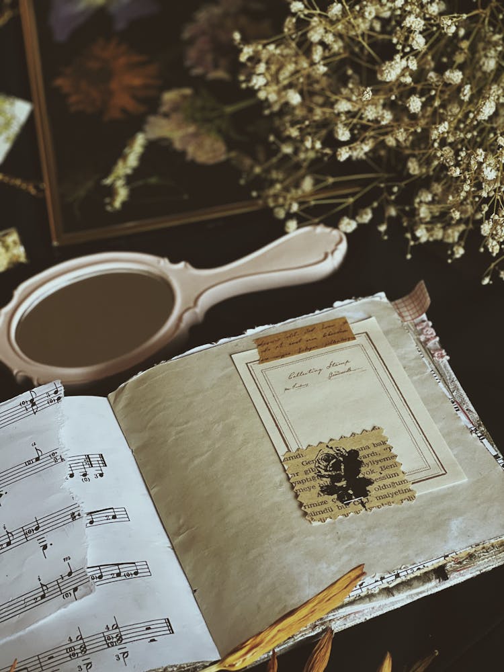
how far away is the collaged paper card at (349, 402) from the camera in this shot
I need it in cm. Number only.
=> 55.3
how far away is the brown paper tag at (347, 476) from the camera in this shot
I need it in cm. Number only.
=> 52.8
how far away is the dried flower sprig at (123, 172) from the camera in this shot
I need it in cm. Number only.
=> 69.9
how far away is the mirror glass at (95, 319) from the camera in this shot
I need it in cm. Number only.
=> 61.1
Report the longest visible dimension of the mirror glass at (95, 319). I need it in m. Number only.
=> 0.087
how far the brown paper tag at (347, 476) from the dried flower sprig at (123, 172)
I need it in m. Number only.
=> 0.267
